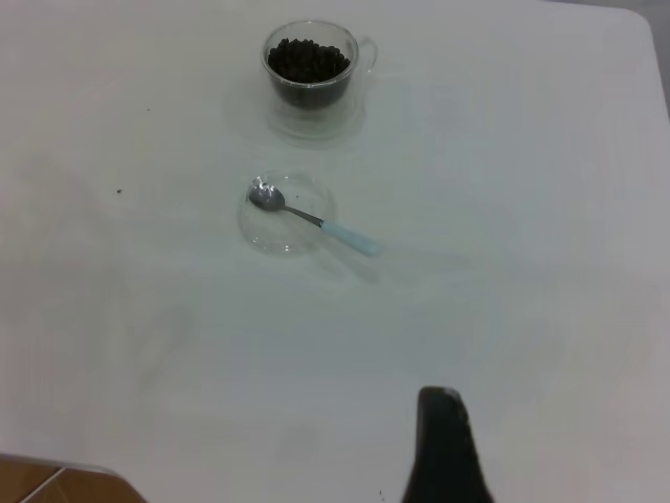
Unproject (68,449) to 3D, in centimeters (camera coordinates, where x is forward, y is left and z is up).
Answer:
(45.8, 18.6, -13.7)

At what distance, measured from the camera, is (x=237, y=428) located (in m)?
0.466

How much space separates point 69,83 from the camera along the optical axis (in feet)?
2.134

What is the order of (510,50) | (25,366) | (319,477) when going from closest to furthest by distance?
1. (319,477)
2. (25,366)
3. (510,50)

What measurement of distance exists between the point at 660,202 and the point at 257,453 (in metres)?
0.411

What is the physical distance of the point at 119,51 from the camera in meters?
0.676

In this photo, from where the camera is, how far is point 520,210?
569mm

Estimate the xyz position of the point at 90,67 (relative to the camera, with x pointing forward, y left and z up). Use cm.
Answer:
(66.3, 24.6, 19.6)

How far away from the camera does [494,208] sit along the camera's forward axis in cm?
57.0

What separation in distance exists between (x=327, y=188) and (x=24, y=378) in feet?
0.959

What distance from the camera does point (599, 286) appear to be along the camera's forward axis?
52.8cm

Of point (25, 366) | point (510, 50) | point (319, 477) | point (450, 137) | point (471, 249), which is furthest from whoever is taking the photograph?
point (510, 50)

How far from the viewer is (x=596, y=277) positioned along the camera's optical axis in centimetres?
53.3

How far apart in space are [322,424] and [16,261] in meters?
0.293

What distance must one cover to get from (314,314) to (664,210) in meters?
0.325

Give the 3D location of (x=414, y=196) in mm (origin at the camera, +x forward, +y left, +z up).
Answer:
(578, -77, 55)

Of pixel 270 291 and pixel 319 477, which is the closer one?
pixel 319 477

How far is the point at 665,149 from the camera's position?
605mm

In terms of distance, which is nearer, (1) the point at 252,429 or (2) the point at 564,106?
(1) the point at 252,429

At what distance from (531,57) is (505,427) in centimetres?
40.0

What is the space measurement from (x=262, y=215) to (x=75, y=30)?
0.323 m

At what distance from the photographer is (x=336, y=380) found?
48.4 cm

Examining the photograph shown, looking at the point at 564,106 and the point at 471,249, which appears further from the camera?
the point at 564,106
